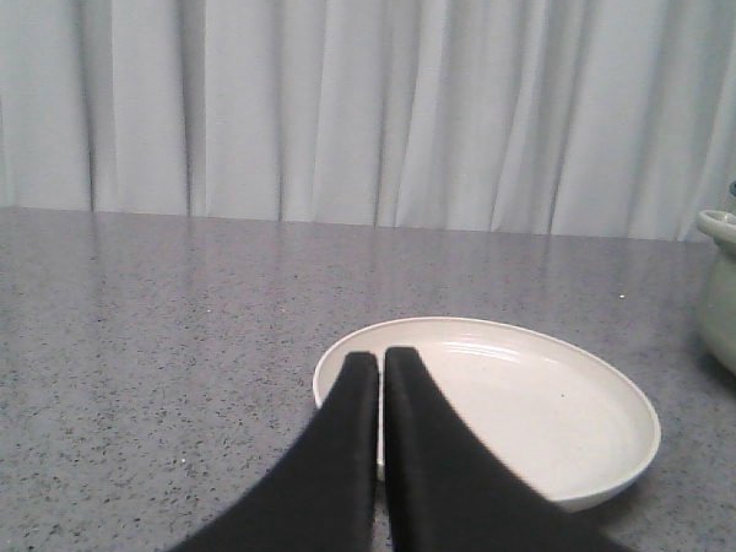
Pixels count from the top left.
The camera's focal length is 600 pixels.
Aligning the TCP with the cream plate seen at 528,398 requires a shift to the right.
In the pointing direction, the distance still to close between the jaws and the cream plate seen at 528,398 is 22.0 centimeters.
